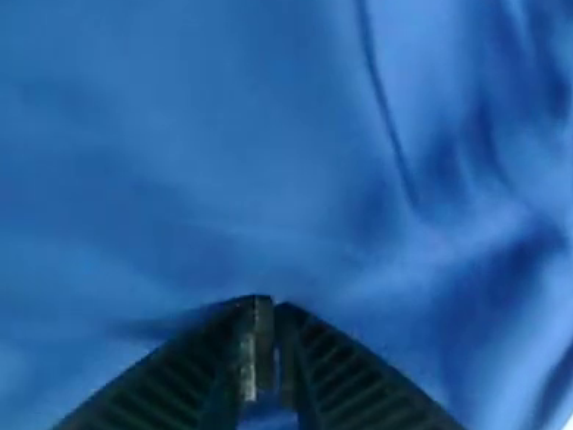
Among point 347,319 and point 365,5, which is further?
point 347,319

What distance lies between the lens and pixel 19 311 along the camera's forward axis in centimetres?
12.0

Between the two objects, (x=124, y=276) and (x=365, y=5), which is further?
(x=124, y=276)

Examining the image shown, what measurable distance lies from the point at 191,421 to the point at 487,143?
0.209ft

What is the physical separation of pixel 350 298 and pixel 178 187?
0.120 feet

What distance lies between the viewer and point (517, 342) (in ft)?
0.374

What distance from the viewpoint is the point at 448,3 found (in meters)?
0.099

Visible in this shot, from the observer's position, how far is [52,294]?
0.120 meters

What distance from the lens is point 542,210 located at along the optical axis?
4.28 inches

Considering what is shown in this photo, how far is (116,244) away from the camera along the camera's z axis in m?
0.117

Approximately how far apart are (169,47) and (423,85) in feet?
0.131

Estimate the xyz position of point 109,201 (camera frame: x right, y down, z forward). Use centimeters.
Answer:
(-3.0, -0.2, 11.4)

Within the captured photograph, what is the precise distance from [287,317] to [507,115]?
0.051 meters

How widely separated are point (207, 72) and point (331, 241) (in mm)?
36

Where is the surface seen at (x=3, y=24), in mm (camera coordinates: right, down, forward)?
(-42, -28, 101)

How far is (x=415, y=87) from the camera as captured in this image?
105 millimetres

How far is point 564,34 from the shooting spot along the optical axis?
98 millimetres

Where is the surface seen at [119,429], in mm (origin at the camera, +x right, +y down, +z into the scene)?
(-23, 30, 93)

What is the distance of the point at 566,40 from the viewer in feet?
0.323

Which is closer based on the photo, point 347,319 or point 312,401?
point 312,401
